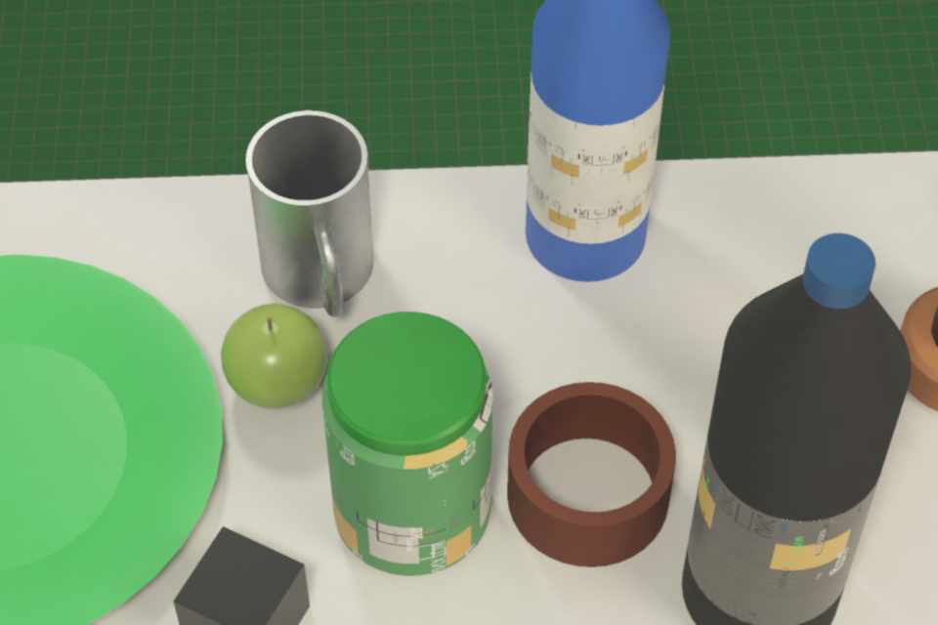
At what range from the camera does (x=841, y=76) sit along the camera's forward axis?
7.245 ft

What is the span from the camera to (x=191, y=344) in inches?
49.20

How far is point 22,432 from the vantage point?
1.230m

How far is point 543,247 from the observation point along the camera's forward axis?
1.287 metres

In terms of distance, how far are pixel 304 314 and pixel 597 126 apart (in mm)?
205

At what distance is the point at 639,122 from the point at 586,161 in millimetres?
40

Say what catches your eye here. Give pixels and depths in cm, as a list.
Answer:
- jar (408,442): 106.4 cm
- bottle (795,444): 96.8 cm

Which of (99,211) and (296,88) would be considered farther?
(296,88)

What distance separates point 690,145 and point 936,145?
0.253 m

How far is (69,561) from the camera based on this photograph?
117.7 cm

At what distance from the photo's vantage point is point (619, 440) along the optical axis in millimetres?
1224

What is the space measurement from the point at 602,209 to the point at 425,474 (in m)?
0.233

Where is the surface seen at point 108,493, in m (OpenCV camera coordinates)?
(-0.207, 0.104, 1.206)

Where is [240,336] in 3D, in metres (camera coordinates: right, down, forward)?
(-0.131, 0.014, 1.209)

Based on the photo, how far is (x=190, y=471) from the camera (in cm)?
120.3

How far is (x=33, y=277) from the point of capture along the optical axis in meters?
1.280

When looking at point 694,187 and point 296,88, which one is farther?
point 296,88

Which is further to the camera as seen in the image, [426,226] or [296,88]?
[296,88]
